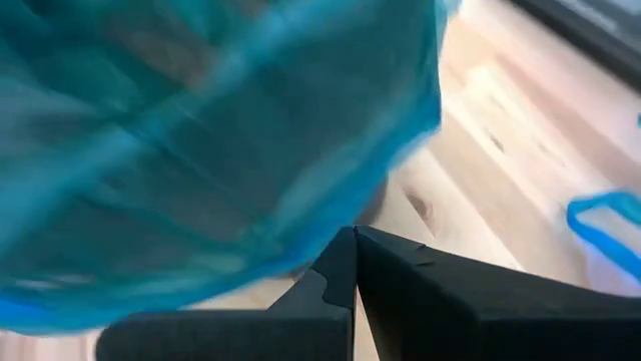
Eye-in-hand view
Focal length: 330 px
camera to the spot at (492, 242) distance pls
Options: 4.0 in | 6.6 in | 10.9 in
10.9 in
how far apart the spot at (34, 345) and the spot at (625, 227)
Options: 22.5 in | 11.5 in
22.5 in
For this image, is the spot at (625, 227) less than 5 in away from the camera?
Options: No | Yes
No
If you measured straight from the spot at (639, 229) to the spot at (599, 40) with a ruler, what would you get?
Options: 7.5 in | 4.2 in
7.5 in
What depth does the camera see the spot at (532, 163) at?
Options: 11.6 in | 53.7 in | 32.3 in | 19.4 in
11.6 in
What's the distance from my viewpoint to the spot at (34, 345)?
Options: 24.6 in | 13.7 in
13.7 in
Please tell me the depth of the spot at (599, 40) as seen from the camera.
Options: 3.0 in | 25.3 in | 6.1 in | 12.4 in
12.4 in
